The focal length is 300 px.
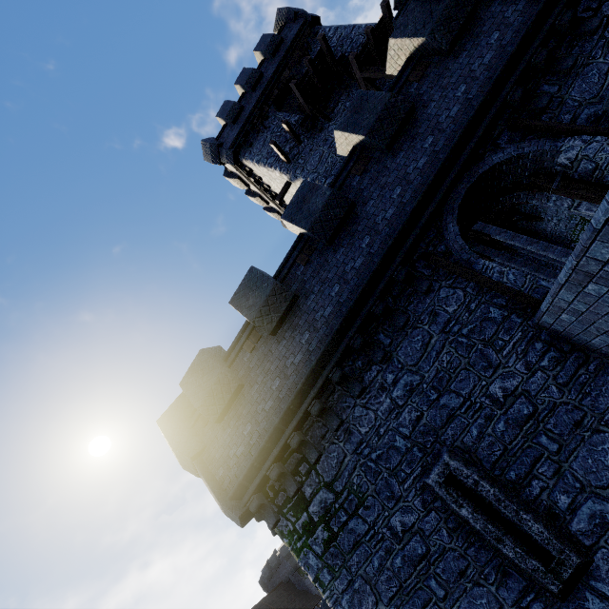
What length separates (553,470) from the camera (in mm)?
5473

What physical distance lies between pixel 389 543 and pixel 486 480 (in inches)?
97.7

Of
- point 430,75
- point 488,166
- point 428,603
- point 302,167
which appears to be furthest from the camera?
point 302,167

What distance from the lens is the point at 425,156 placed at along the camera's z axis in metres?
7.79

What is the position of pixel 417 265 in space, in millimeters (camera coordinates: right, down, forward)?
(2840, -970, 7668)

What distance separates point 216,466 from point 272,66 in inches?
920

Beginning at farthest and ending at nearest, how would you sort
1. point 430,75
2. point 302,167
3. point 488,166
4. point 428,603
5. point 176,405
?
point 302,167
point 176,405
point 430,75
point 488,166
point 428,603

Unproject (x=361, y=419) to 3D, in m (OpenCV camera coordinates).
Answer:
(1.37, 2.78, 7.39)

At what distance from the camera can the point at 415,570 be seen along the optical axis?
20.0ft

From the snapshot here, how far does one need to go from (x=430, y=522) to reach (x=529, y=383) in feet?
11.2

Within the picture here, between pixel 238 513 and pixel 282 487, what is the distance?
1.27 metres

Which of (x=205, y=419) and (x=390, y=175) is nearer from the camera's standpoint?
(x=390, y=175)

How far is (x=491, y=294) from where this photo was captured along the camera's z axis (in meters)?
6.68

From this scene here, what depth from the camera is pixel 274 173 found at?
61.1 ft

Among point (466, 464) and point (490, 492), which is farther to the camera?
point (466, 464)

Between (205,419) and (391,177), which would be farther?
(205,419)

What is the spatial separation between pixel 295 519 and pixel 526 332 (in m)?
6.86

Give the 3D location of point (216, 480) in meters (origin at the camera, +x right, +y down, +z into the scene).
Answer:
(-2.44, 4.86, 8.43)

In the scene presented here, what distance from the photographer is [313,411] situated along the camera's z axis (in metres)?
7.68

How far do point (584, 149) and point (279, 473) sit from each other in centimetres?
1005

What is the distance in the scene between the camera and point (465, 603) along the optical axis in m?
5.60

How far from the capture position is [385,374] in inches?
290

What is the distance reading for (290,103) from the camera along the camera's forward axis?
20.2 meters
